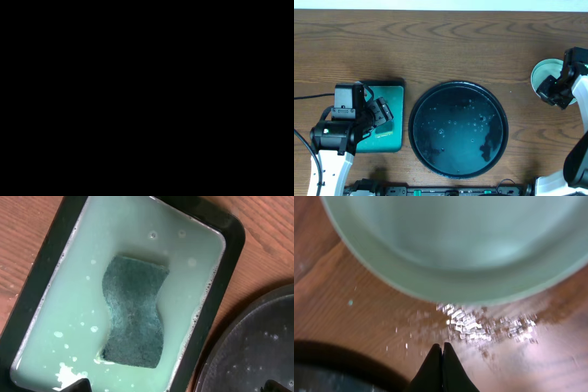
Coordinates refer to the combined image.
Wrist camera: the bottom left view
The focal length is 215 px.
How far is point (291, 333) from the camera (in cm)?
31.0
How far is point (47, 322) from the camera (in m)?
0.23
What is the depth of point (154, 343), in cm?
23.6
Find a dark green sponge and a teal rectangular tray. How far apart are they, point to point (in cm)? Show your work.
Dark green sponge: at (134, 311), depth ≈ 22.8 cm
Teal rectangular tray: at (43, 328), depth ≈ 23.1 cm
Offset in the image plane ≈ 10.1 cm
Depth offset = 23.1 - 22.8 = 0.3 cm
Total distance = √(offset in the image plane² + depth offset²) = √(10.1² + 0.3²) = 10.1 cm
